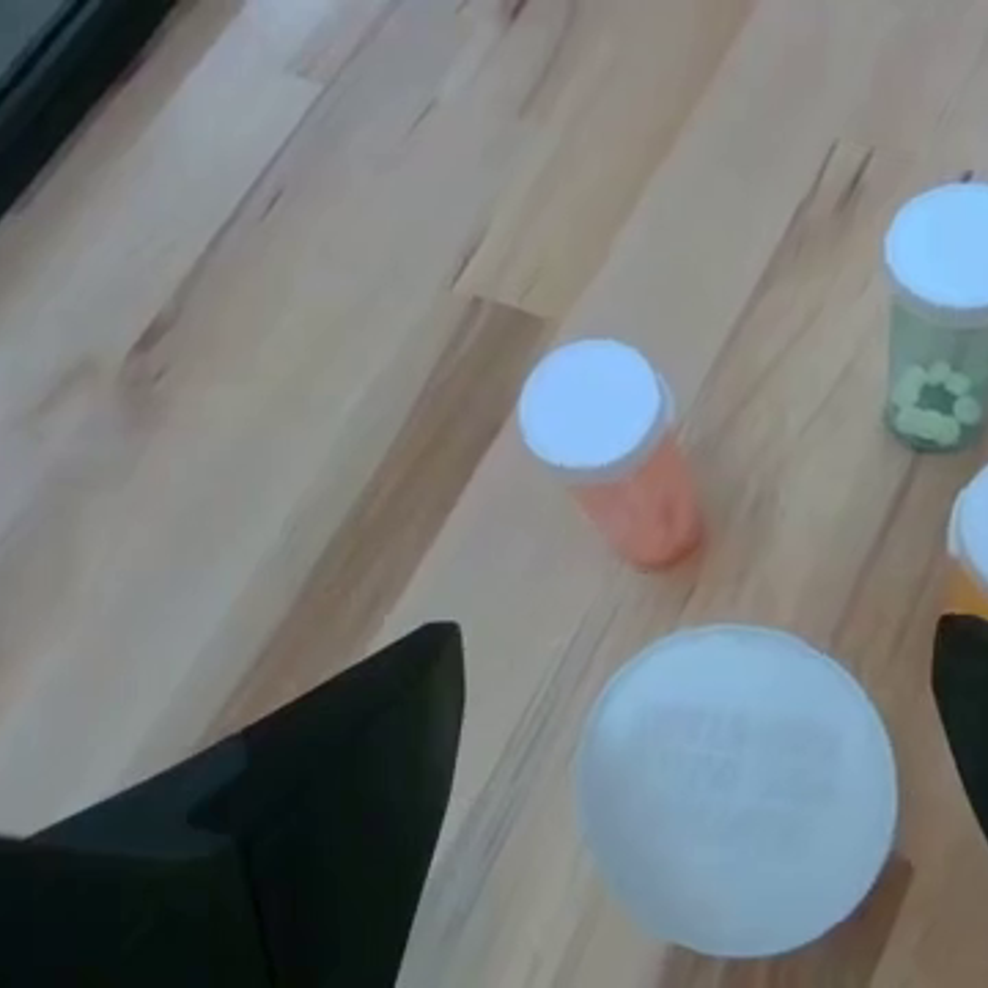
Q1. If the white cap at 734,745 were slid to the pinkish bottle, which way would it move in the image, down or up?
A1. Up

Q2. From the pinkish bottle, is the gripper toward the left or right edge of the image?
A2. Right

